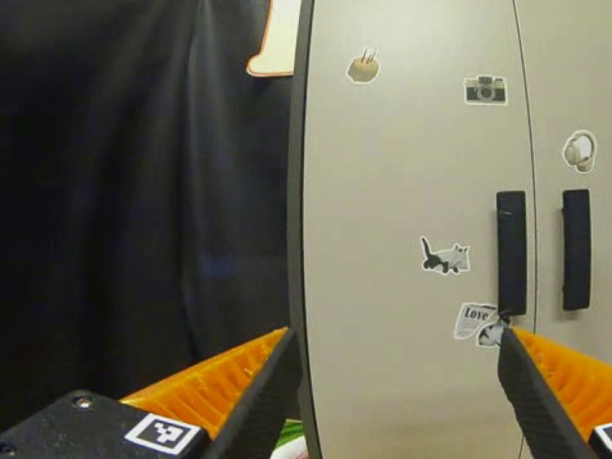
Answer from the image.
| the point at (371, 354) depth estimate (inches) | 16.8 |
| range the point at (321, 273) to the point at (374, 395) (inches) | 6.7 |
| viewer distance to the point at (581, 368) (inches) | 4.1 |
| the point at (270, 350) observed depth (inches) | 5.8 |
